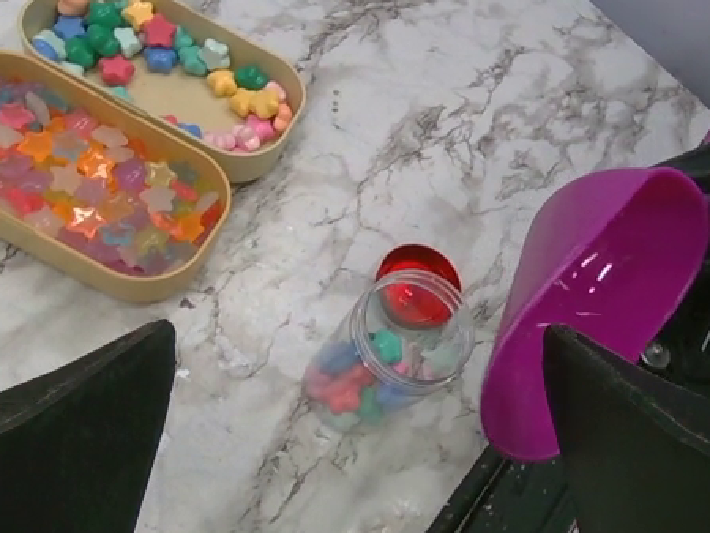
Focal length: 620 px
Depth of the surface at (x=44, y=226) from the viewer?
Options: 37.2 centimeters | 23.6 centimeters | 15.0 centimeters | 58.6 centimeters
37.2 centimeters
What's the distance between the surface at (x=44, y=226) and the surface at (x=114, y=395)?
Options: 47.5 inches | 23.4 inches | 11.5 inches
11.5 inches
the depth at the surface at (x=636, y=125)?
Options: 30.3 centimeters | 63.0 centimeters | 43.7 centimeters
63.0 centimeters
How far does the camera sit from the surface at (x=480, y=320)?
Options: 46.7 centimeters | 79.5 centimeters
46.7 centimeters
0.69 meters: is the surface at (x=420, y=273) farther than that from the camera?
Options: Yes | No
No
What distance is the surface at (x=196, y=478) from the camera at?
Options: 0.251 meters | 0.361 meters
0.361 meters
